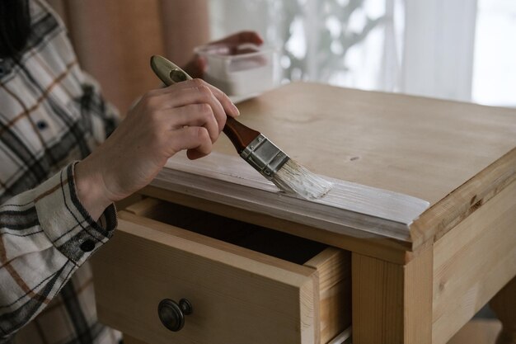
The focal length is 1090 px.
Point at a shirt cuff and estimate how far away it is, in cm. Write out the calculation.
Position in the image: (71, 218)
Edge pixels: (46, 181), (94, 251)
Span in the image = √((94 − 46)² + (251 − 181)²) = 85 px
Actual span ≈ 8.4 cm
Distance from the camera = focal length × actual span / span in the image = 1090 × 8.4 / 85 = 107.7 cm
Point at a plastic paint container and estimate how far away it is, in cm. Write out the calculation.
Position in the image: (239, 68)
Edge pixels: (194, 52), (274, 75)
Span in the image = √((274 − 194)² + (75 − 52)²) = 83 px
Actual span ≈ 10.7 cm
Distance from the camera = focal length × actual span / span in the image = 1090 × 10.7 / 83 = 140.5 cm
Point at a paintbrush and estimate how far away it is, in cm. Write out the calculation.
Position in the image: (256, 146)
Edge pixels: (151, 58), (319, 197)
Span in the image = √((319 − 151)² + (197 − 58)²) = 218 px
Actual span ≈ 21.4 cm
Distance from the camera = focal length × actual span / span in the image = 1090 × 21.4 / 218 = 107.0 cm
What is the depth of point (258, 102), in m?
1.391
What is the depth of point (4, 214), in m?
1.088
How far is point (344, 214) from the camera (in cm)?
102.7
